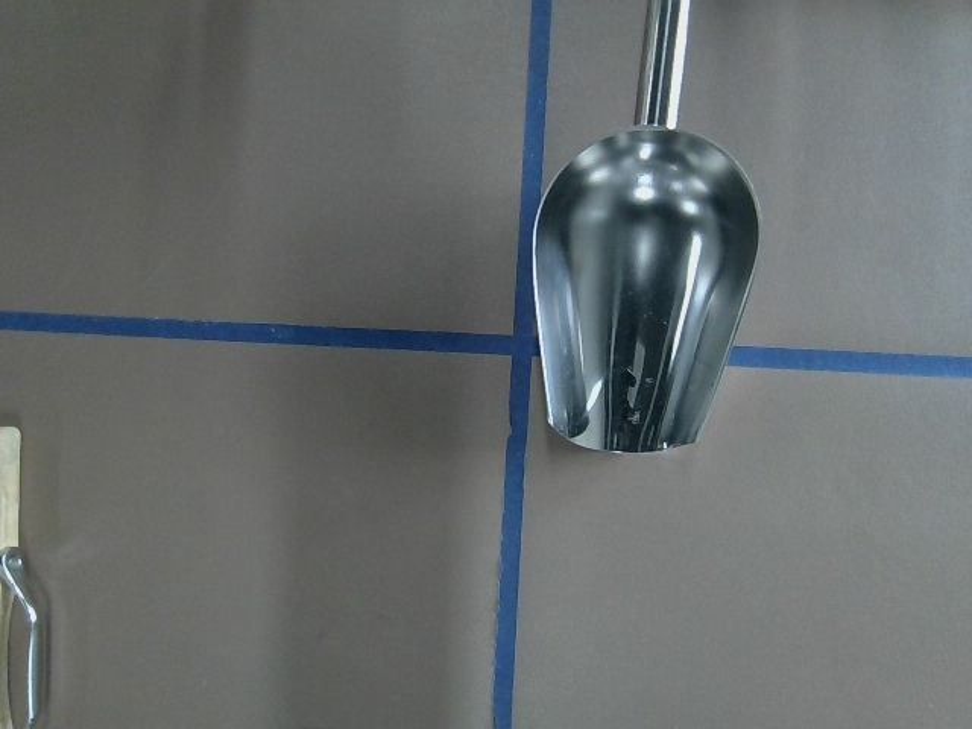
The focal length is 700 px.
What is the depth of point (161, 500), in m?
0.362
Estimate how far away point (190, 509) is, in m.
0.361
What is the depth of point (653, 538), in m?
0.344
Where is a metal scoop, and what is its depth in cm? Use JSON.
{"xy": [646, 231], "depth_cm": 30.4}
